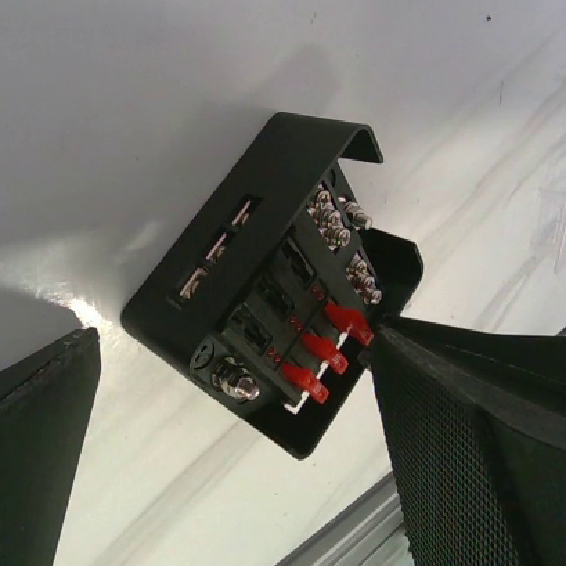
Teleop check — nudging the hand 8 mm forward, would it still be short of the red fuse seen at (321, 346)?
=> Yes
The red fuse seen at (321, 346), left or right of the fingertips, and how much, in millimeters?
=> 36 right
